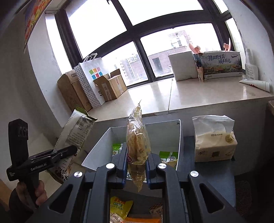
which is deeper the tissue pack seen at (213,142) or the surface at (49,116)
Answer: surface at (49,116)
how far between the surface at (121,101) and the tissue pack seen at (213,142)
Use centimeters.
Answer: 58.1
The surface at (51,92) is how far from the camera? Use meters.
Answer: 0.720
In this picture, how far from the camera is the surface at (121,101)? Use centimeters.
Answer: 68.4
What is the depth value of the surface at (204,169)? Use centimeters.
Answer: 24.0
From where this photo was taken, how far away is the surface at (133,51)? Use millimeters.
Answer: 789
